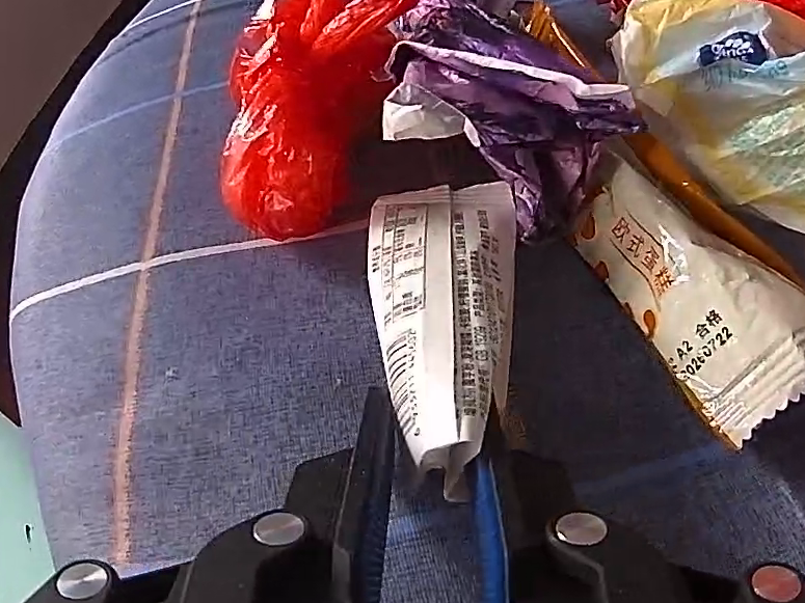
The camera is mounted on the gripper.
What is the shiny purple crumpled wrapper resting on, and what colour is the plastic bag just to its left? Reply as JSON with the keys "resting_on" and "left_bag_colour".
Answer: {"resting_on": "blue striped cloth", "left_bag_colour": "red"}
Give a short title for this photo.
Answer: Gripper reaching a printed packet
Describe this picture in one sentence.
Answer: A black gripper is at a small white packet with printed text, with crumpled wrappers and plastic bags lying around it on a dark blue cloth surface with stripes.
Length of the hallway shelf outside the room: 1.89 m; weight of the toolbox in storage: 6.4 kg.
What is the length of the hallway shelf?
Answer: 1.89 m
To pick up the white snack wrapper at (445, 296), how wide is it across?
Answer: 25 millimetres
